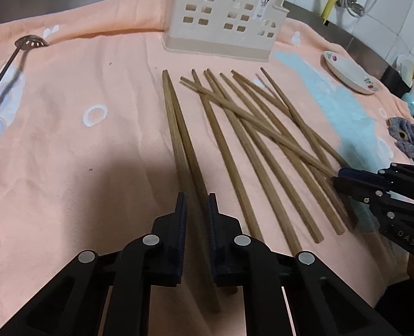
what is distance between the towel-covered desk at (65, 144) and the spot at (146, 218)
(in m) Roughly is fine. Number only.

0.09

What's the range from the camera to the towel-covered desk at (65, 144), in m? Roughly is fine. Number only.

0.14

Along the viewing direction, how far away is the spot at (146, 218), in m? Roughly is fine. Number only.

0.13

